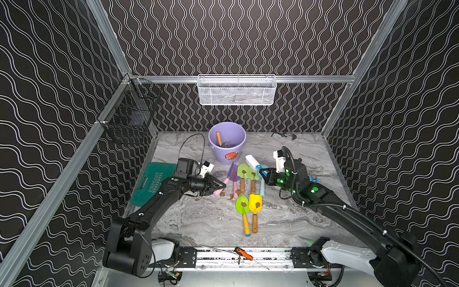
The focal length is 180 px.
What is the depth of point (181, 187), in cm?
62.1
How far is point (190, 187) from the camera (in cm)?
70.9
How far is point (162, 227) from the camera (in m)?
0.85
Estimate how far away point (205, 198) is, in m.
0.94
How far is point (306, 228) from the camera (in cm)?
84.2
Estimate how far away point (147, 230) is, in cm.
42.5
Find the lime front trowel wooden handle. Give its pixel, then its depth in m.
(218, 136), 1.040 m
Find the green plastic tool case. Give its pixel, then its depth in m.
(152, 180), 0.940 m
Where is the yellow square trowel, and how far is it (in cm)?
(255, 200), 91.5 cm
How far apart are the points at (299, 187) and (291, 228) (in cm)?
35.8
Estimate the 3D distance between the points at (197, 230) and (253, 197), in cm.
31.4
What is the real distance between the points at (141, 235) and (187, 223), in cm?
46.8
